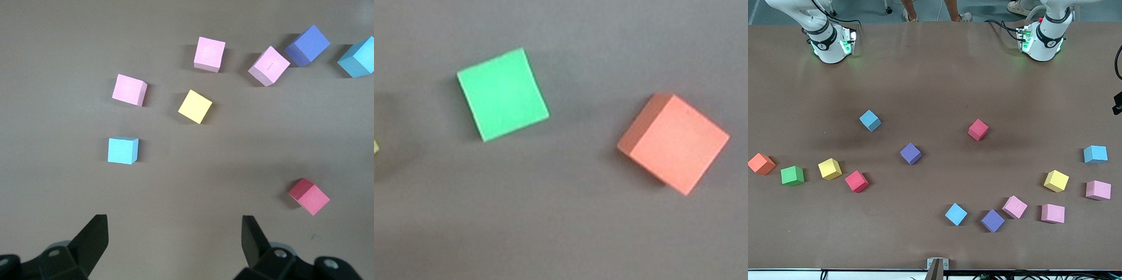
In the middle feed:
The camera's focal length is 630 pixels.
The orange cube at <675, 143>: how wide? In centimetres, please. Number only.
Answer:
7.2
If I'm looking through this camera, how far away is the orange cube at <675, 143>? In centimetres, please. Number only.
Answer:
51.9
